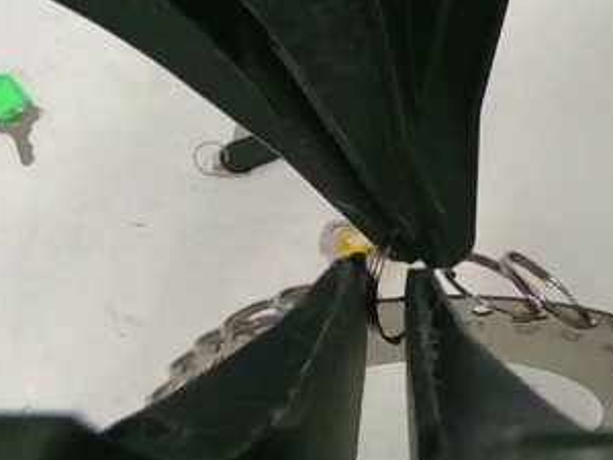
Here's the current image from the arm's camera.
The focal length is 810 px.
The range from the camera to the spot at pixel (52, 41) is 54.9 cm.
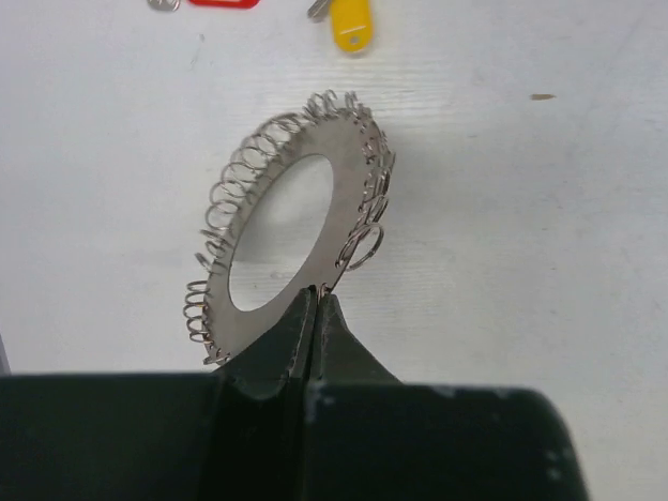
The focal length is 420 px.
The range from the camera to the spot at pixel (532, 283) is 26.6 cm.
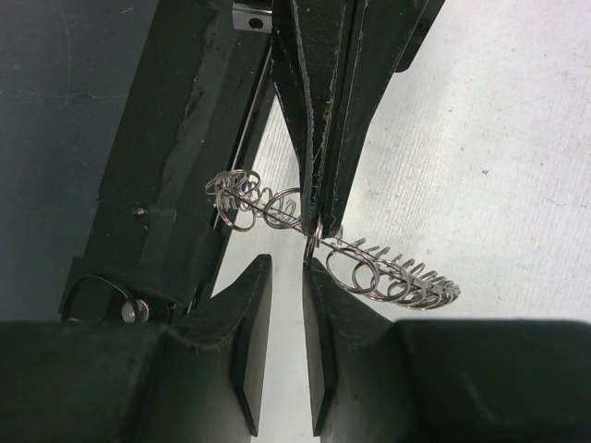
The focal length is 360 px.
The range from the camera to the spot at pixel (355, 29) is 10.2 cm.
